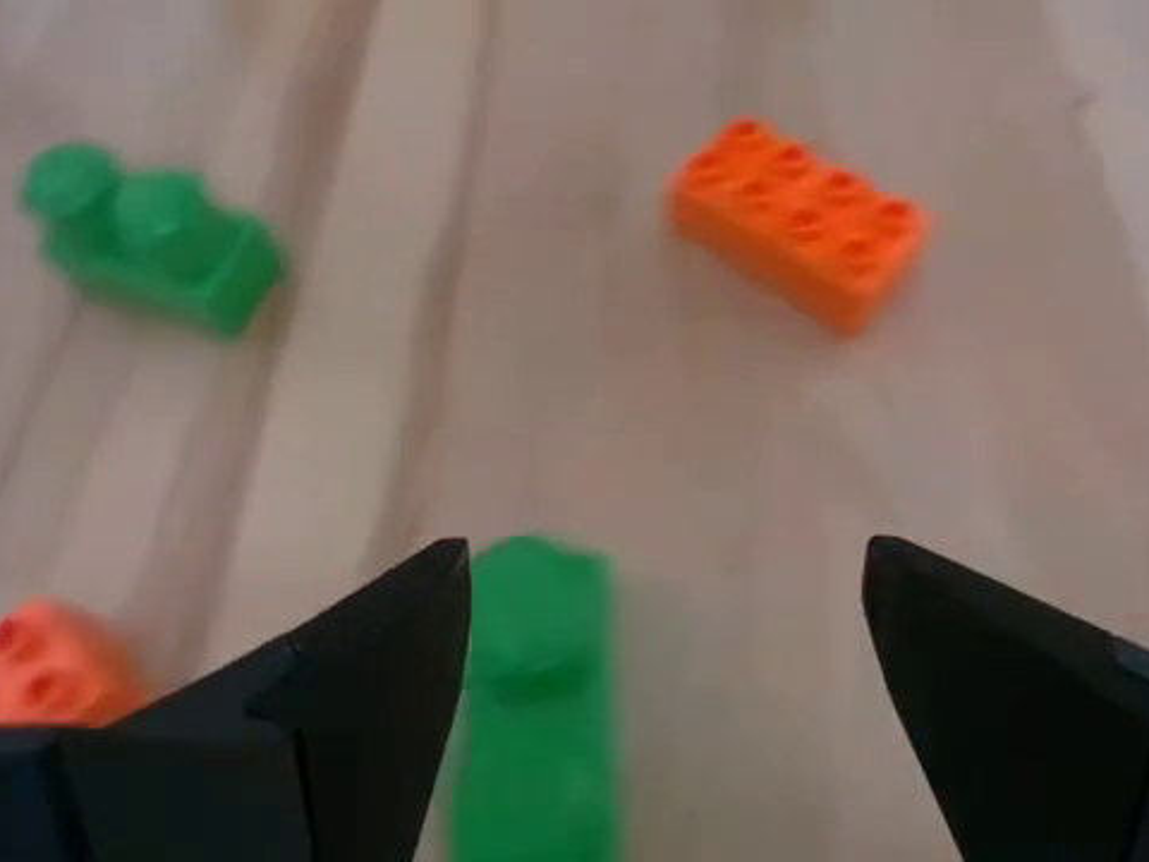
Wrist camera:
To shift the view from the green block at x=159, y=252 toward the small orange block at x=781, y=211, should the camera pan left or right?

Right.

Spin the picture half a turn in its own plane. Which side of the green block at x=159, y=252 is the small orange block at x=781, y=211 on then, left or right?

Left.

